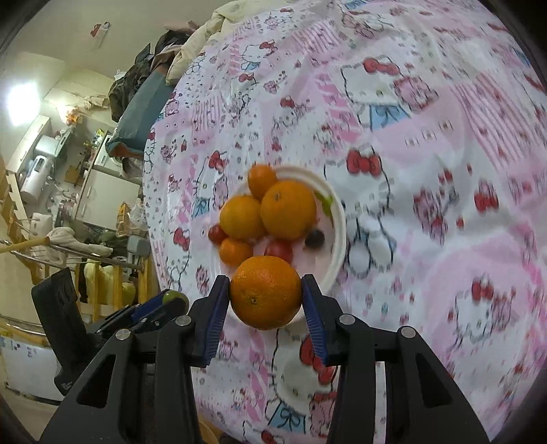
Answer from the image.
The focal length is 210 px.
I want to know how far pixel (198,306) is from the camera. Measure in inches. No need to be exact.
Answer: 3 in
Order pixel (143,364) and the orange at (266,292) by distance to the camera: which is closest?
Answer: Pixel (143,364)
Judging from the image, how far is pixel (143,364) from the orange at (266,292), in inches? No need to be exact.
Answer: 3 in
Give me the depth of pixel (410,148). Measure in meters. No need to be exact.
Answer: 0.16 m
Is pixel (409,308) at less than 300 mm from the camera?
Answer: Yes
